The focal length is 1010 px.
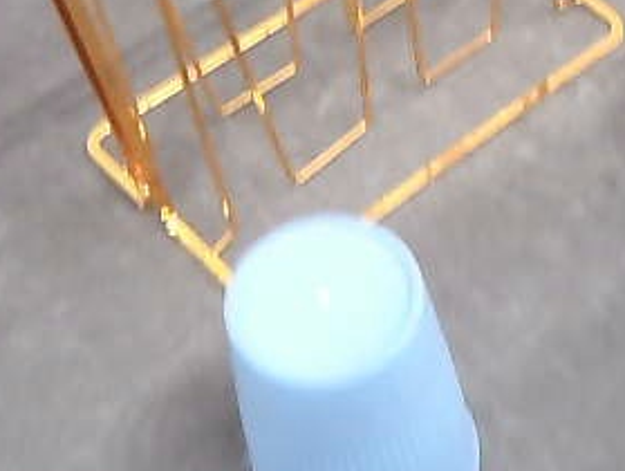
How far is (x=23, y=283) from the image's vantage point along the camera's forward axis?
17.70 inches

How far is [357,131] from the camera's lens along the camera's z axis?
47.2 centimetres

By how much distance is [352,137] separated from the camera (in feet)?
1.545

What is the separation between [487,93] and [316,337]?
0.231 m

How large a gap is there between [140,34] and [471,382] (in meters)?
0.259

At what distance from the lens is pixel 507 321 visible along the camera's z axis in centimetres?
40.1

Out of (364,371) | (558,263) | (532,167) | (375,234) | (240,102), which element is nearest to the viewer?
(364,371)

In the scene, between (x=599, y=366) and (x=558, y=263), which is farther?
(x=558, y=263)

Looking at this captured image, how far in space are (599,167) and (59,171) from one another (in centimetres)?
24.3

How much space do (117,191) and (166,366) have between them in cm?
9.7

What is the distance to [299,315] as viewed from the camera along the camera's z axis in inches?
11.30

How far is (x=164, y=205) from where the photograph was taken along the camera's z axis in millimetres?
449

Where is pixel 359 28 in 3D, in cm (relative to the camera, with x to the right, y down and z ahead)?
(2.3, -9.8, 49.3)

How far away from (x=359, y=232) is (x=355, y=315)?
2.8cm

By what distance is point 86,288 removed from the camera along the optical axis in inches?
17.47

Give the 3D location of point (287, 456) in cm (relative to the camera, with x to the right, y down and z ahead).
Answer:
(-0.8, 6.7, 30.8)

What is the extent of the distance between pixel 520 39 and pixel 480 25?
2.2cm

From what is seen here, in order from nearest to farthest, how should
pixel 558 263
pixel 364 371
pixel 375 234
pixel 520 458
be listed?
pixel 364 371 → pixel 375 234 → pixel 520 458 → pixel 558 263

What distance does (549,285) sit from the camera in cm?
40.8

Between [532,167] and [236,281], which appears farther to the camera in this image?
[532,167]

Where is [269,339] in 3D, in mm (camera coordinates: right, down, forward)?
(-12, 29, 283)

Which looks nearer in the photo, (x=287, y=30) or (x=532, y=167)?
(x=532, y=167)

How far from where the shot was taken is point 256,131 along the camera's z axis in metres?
0.483
